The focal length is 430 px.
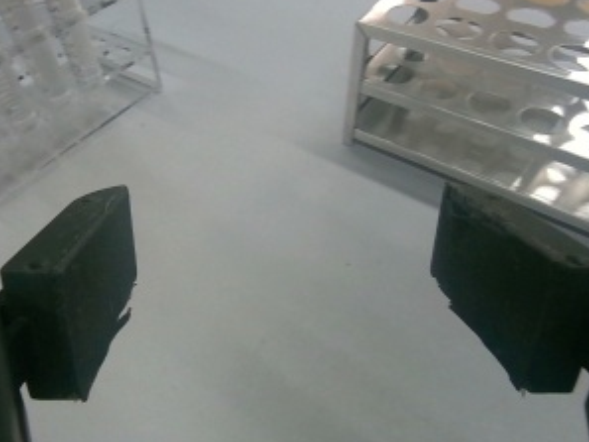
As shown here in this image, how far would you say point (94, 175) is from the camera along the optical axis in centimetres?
23.4

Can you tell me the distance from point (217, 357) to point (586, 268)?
134 mm

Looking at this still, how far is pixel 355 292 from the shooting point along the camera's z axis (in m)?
0.192

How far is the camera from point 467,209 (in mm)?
91

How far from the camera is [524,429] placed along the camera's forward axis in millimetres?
158

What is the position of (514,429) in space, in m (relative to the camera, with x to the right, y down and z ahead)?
(0.076, 0.072, 0.158)

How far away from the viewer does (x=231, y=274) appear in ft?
0.642

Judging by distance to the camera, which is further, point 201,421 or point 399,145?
point 399,145

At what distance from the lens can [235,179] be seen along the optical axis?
23.4 cm

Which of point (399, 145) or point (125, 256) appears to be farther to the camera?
point (399, 145)

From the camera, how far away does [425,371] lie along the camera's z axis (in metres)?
0.170

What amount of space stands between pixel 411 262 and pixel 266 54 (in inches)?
7.74

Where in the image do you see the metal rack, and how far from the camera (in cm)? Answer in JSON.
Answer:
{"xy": [528, 68], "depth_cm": 17.2}

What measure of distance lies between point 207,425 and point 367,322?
0.075m

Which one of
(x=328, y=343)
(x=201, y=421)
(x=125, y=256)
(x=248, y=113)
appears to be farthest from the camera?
(x=248, y=113)

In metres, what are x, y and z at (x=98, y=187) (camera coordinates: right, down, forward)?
(-0.108, -0.019, 0.228)

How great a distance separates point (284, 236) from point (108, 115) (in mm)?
148

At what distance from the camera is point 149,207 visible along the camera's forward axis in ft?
0.722
